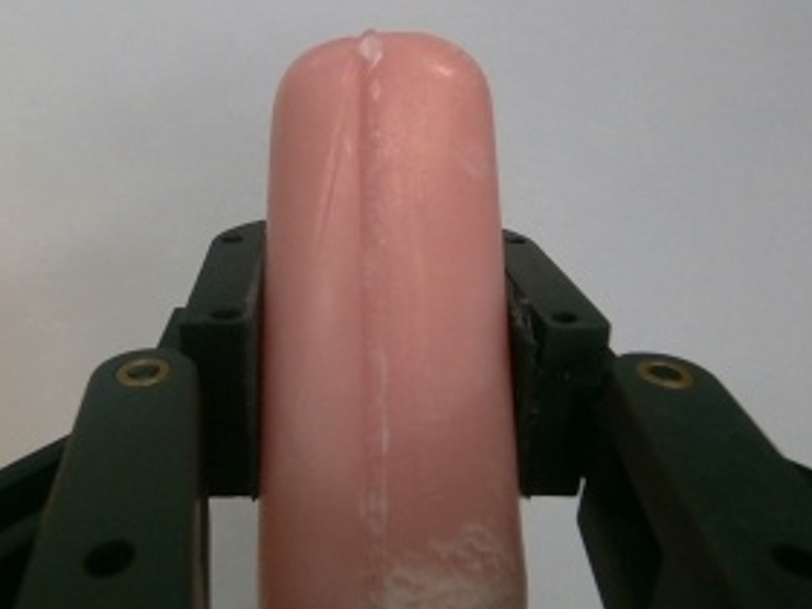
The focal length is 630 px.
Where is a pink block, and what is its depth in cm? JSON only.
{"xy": [390, 503], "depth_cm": 7.3}
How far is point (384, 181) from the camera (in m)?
0.085
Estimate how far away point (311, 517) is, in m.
0.075
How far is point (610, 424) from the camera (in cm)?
7.5
